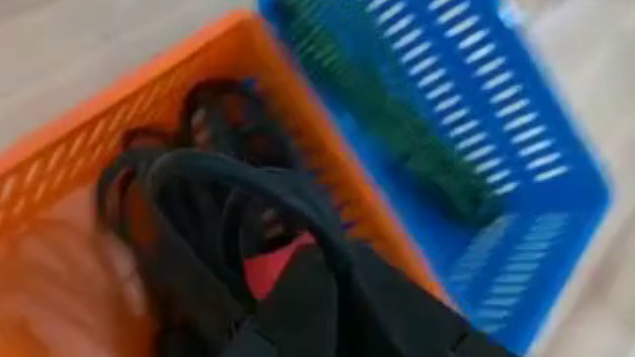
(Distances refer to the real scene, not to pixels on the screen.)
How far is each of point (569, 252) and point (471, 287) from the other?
40mm

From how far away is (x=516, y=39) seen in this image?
27.6cm

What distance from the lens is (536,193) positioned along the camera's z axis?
0.31 meters

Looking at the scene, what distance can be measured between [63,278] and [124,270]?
0.77 inches

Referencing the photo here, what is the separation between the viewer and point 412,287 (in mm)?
91

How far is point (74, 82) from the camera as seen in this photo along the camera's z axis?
8.50 inches

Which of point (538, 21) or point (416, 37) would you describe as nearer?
point (416, 37)

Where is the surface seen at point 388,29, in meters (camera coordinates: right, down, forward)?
(0.032, -0.068, 0.301)

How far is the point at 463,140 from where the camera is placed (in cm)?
31.4

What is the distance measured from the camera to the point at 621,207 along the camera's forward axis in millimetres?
410

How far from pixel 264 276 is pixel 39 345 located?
69 millimetres

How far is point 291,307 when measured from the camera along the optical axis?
8.1 cm

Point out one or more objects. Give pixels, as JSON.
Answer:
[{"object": "cable", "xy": [220, 177]}]

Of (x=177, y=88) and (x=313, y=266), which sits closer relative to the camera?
(x=313, y=266)

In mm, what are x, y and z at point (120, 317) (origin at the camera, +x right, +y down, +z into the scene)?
(-62, 44, 205)

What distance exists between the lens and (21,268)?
190 millimetres

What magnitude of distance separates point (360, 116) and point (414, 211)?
0.07 metres

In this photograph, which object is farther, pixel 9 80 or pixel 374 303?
pixel 9 80
